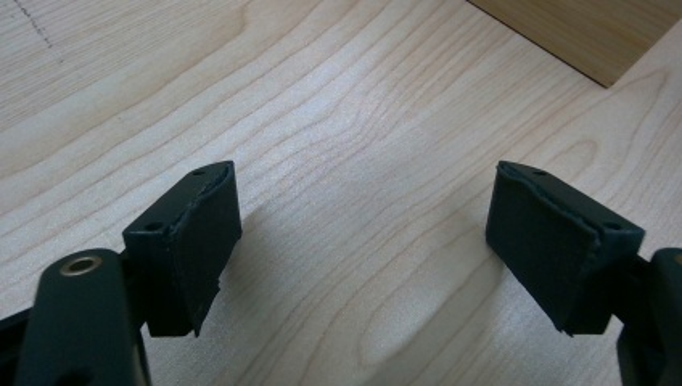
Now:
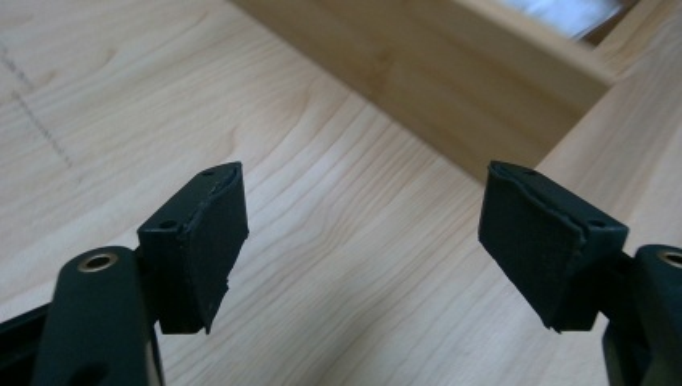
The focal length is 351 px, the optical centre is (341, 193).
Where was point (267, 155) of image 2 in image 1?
[287, 33]
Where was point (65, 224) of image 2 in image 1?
[41, 110]
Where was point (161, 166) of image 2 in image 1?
[156, 47]
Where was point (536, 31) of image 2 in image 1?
out of view
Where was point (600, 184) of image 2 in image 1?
out of view
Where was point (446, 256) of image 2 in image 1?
[524, 158]
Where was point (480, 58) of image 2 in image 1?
out of view
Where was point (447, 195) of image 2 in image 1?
[527, 82]
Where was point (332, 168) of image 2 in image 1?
[369, 47]
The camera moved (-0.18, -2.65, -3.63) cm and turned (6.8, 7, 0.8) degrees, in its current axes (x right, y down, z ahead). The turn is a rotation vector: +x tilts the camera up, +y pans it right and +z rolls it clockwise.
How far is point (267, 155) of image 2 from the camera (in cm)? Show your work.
Match in image 1: (287, 33)
Lens distortion: small
Without the rotation = (287, 33) rotated by (-6.8, -7, -0.8) degrees = (244, 79)
Disparity in y = 79 − 155 = -76 px
Pixels from centre = 79 − 193 = -114 px
Depth = (focal length × move down − pixels from centre × move ahead) ÷ disparity = (351 × (-2.65) − (-114) × (-3.63)) ÷ (-76) = (-930.15 − 413.82) ÷ (-76) = -1343.97 ÷ (-76) = 17.7 cm
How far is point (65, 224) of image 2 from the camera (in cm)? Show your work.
Match in image 1: (41, 110)
Lens distortion: small
Without the rotation = (41, 110) rotated by (-6.8, -7, -0.8) degrees = (-35, 150)
Disparity in x = -35 − 65 = -100 px
Pixels from centre = -35 − 341 = -376 px
Depth = (focal length × move right − pixels from centre × move ahead) ÷ disparity = (351 × (-0.18) − (-376) × (-3.63)) ÷ (-100) = (-63.18 − 1364.88) ÷ (-100) = -1428.06 ÷ (-100) = 14.3 cm
